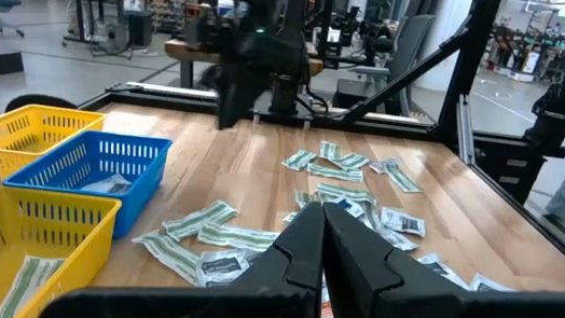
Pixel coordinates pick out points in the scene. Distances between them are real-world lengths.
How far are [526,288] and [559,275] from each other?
0.206ft

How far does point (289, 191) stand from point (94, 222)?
0.812 feet

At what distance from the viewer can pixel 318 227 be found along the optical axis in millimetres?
86

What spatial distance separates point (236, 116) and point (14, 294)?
0.283m

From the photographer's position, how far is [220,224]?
0.396m

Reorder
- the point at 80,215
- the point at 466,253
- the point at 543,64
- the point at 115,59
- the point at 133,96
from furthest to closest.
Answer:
the point at 115,59 > the point at 543,64 > the point at 133,96 > the point at 466,253 > the point at 80,215

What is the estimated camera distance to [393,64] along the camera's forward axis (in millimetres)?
2203

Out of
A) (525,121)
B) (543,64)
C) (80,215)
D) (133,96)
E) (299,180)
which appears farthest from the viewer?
(543,64)

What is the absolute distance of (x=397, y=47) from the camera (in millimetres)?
2301

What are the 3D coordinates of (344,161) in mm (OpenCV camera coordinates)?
(107, 4, 601)

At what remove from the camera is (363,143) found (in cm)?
70.1

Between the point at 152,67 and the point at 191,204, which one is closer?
the point at 191,204

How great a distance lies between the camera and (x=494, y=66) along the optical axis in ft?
12.979

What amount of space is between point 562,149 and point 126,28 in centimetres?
487.6

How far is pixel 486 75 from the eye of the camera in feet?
14.159

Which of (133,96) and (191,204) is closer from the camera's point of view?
(191,204)

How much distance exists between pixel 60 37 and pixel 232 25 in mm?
5946

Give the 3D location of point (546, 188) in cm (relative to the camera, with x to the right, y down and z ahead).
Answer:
(200.4, 22.2, 258.1)

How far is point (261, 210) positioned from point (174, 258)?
5.11 inches

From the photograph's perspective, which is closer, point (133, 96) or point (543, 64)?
point (133, 96)

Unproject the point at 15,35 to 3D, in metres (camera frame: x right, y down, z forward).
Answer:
(-3.543, -1.646, 4.692)

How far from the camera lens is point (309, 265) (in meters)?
0.066

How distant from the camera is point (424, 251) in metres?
0.392
